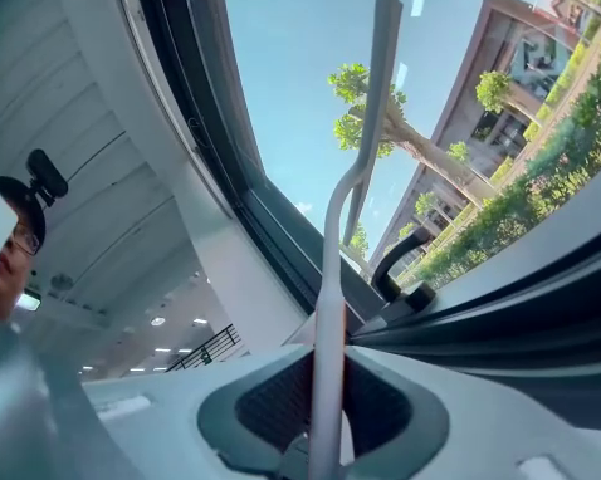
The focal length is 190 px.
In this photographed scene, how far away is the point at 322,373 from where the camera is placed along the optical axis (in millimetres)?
81

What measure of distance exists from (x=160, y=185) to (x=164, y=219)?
13.98 inches

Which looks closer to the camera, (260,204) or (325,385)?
(325,385)

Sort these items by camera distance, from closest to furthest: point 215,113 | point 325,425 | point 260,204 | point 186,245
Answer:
point 325,425
point 215,113
point 260,204
point 186,245

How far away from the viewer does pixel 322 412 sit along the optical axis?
7.1 centimetres

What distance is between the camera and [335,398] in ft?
0.240

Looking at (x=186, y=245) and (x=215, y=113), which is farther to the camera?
(x=186, y=245)

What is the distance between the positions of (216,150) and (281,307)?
0.555 meters

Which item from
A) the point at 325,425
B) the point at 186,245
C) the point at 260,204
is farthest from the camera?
the point at 186,245

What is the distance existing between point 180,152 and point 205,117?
83.4 cm

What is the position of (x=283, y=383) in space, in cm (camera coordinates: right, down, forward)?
(-0.9, 6.2, 7.0)

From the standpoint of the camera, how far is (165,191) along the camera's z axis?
147.2 cm

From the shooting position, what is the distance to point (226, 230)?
80.7 cm

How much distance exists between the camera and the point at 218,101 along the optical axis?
51.1 cm

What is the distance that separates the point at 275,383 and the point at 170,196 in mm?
1904

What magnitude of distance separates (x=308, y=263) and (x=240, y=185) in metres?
0.436

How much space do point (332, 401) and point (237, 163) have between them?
2.545ft

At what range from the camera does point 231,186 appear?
718 millimetres

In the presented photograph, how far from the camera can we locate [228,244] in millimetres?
772

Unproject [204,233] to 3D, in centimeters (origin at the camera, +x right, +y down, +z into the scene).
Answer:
(-42.7, -3.4, 82.0)

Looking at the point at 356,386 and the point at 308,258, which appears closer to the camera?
the point at 356,386

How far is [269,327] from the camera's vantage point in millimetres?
596

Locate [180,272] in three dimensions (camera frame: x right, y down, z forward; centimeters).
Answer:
(-138.1, 34.5, 202.7)
